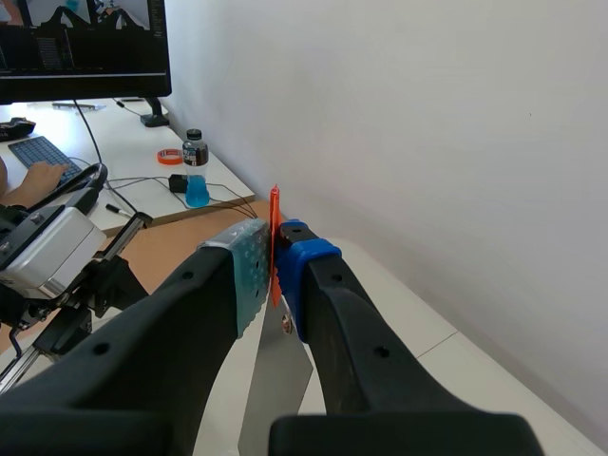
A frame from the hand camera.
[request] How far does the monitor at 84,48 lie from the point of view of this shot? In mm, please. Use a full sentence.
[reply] The estimated depth of the monitor at 84,48 from the camera is 1167 mm.
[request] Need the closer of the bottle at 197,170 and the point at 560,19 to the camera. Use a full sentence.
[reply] Comparing the bottle at 197,170 with the point at 560,19, the nearer to the camera is the point at 560,19.
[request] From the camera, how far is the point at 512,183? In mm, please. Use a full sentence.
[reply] In this image, the depth of the point at 512,183 is roughly 560 mm.
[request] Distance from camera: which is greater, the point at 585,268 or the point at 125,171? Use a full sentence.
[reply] Between the point at 585,268 and the point at 125,171, the object deeper in the scene is the point at 125,171.
